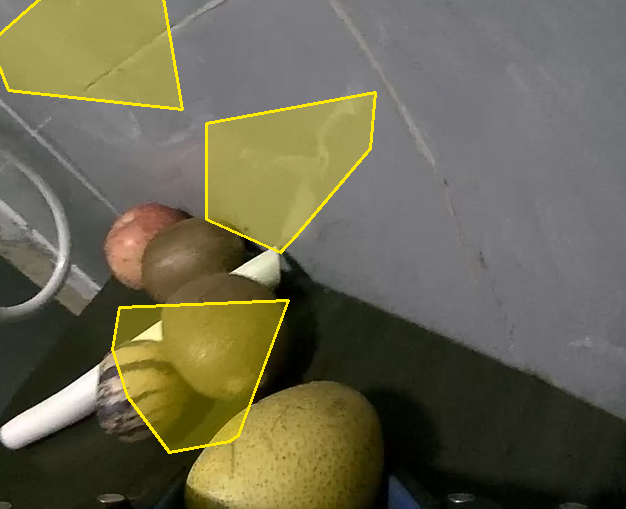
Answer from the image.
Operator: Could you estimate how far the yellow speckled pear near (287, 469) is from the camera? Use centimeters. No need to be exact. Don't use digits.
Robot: Eleven centimetres.
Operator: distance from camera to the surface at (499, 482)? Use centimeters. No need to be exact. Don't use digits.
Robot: Fourteen centimetres.
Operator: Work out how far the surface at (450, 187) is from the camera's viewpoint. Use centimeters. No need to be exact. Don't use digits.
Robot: Thirteen centimetres.
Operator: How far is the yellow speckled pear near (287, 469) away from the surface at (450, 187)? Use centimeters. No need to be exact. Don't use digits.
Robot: Eight centimetres.
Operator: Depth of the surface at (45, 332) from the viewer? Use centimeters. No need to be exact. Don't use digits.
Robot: Ninety-nine centimetres.
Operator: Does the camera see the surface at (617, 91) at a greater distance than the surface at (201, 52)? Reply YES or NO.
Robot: NO.
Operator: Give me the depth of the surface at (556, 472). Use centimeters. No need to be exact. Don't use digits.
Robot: Thirteen centimetres.
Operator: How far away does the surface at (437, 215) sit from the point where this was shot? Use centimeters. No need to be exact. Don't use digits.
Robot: Fourteen centimetres.
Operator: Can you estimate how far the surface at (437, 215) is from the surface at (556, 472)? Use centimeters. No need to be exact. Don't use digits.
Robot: Eight centimetres.
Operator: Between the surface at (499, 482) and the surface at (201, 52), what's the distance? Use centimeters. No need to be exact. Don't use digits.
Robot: Sixteen centimetres.
